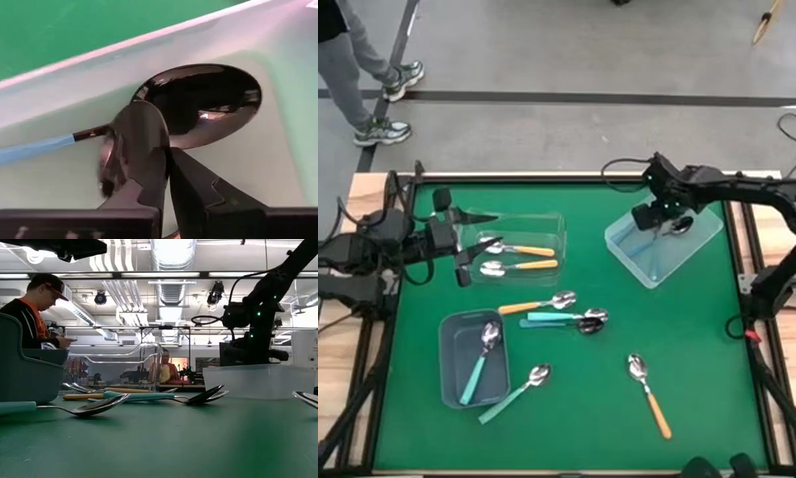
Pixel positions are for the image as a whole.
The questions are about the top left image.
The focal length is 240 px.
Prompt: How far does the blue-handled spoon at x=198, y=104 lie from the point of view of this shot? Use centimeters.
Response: Relative to the camera, the blue-handled spoon at x=198, y=104 sits at a depth of 11.2 cm.

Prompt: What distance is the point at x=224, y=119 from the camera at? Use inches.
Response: Looking through the camera, the point at x=224, y=119 is about 4.4 in away.

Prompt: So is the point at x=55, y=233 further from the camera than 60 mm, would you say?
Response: no

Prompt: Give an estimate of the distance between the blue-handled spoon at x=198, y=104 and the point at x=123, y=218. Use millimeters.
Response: distance from the blue-handled spoon at x=198, y=104 to the point at x=123, y=218 is roughly 84 mm

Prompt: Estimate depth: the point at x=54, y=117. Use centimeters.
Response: The camera is separated from the point at x=54, y=117 by 12.8 cm.

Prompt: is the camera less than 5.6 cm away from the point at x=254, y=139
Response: no

